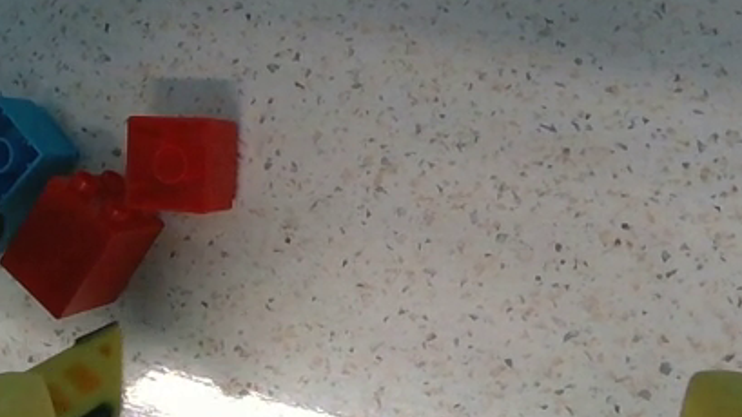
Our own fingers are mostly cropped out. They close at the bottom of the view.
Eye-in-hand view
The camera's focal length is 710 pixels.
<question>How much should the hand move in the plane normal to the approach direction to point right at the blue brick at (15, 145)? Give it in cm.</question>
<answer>left 12.7 cm / down 4.3 cm</answer>
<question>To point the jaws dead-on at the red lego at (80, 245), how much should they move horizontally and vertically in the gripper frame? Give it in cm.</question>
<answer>left 9.4 cm / down 6.5 cm</answer>
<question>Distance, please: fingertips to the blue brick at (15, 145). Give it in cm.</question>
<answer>about 21.1 cm</answer>
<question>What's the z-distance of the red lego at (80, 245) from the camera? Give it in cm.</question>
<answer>about 23.9 cm</answer>
